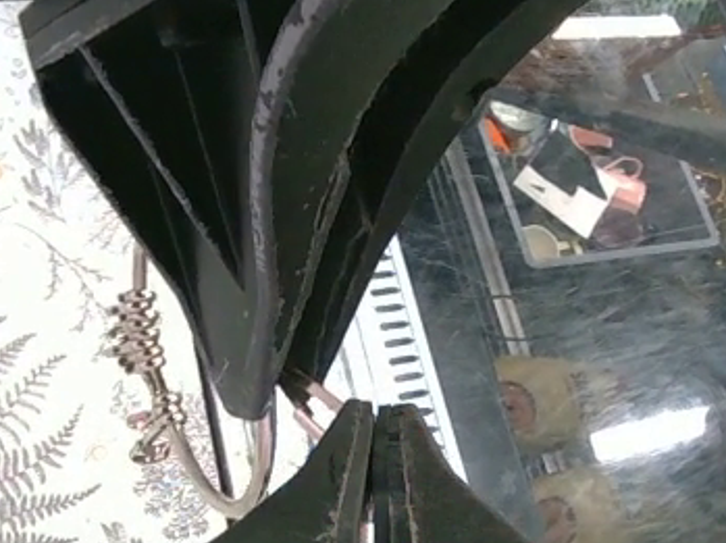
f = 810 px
The scene depth at the spot at <556, 437> is 47.6 cm.
The estimated depth of the spot at <618, 446> from the camera is 48.4 cm.
The camera sees the spot at <286, 259> at a depth of 13.2 cm.
The spot at <313, 148> is at a depth of 11.5 cm.
